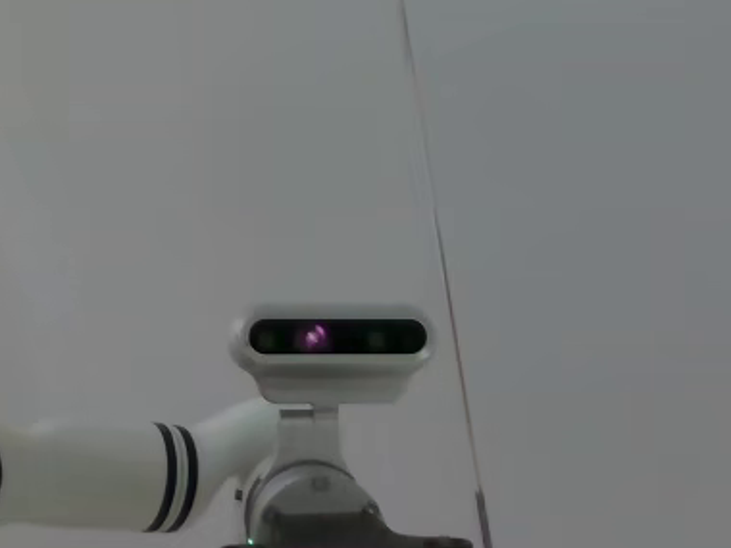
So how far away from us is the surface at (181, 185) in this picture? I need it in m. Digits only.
0.829
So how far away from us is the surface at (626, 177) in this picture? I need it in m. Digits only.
0.847
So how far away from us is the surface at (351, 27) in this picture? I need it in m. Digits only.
0.831
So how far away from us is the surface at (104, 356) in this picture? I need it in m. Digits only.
0.830
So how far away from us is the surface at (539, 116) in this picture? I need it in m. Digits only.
0.841
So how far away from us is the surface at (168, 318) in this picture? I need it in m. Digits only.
0.831
